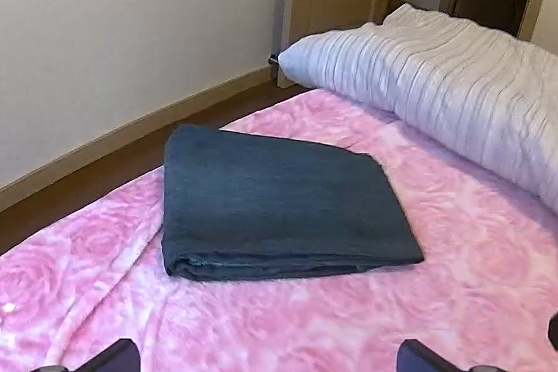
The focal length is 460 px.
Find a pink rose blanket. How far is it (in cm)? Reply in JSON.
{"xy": [496, 275], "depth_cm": 60.7}
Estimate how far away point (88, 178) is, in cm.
155.0
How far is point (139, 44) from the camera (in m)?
1.44
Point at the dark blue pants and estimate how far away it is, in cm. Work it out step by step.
Position in the image: (282, 208)
Endpoints: (163, 203), (400, 203)
Size in pixels = 400 - 163 = 237 px
Real size ≈ 33.3 cm
Depth = focal length × real size / size in pixels = 460 × 33.3 / 237 = 64.6 cm
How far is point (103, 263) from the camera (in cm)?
52.6
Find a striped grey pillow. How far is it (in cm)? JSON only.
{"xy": [454, 90], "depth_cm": 73.9}
